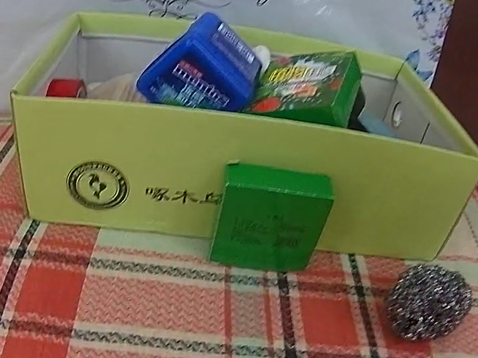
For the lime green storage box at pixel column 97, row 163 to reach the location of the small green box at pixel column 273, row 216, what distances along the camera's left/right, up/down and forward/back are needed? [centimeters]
9.6 cm to the right, 3.0 cm down and 0.6 cm back
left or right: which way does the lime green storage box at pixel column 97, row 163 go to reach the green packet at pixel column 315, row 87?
right
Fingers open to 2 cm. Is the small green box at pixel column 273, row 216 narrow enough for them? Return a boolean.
false
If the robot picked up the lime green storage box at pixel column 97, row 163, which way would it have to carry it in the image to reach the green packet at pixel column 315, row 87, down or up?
up
